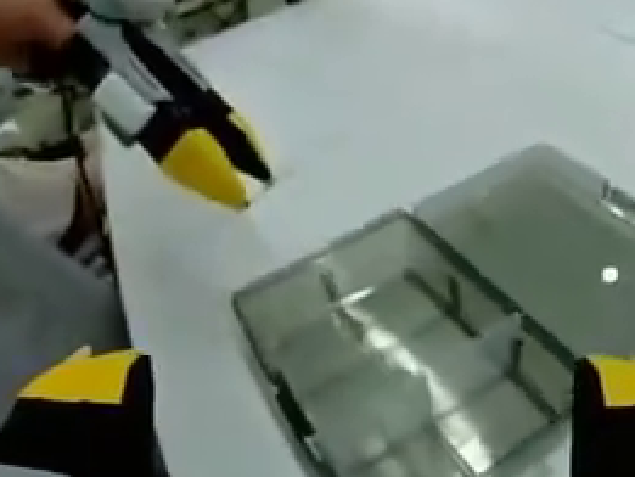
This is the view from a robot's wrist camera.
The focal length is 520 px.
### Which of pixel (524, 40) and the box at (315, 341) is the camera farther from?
pixel (524, 40)

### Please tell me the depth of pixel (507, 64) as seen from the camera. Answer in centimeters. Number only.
48.8

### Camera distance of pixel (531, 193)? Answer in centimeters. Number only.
31.1

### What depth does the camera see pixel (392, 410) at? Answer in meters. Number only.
0.261

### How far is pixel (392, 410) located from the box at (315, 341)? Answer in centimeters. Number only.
6.7

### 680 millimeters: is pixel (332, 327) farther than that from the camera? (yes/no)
no

